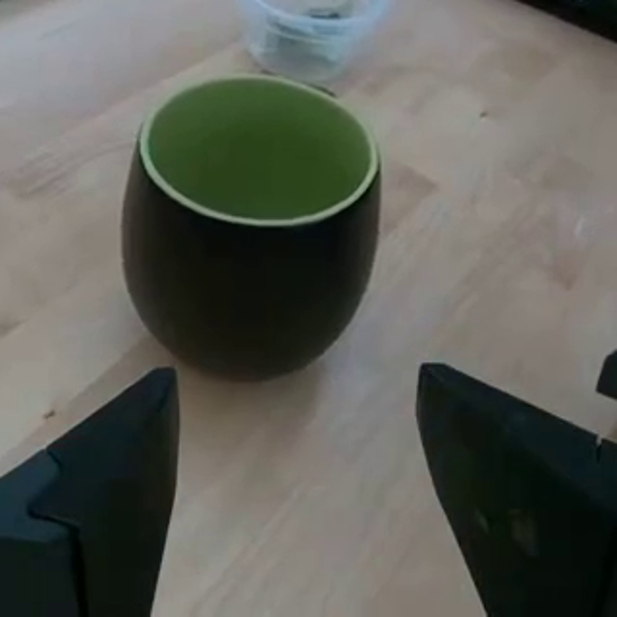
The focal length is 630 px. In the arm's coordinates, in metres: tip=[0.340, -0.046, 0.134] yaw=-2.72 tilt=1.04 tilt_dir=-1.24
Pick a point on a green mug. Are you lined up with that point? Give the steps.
Green mug: at (255, 176)
Spot straight below the gripper: (205, 589)
Gap right in the picture ≈ 0.009 m
Gap up in the picture ≈ 0.148 m
Picture right, in the arm's axes = (cos(yaw), sin(yaw)) = (cos(-2.72), sin(-2.72)) = (-0.912, -0.409)
Picture up, in the arm's axes = (-sin(yaw), cos(yaw)) = (0.409, -0.912)
Move = gap right · picture right + gap up · picture up = 0.009 · (-0.912, -0.409) + 0.148 · (0.409, -0.912) = (0.052, -0.139) m
Goal = tip + move = (0.340, -0.046) + (0.052, -0.139) = (0.392, -0.185) m
Length of the move = √(0.052² + (-0.139)²) = 0.148 m
Lined up (within 0.02 m)? 0.148 ≥ 0.02, so no
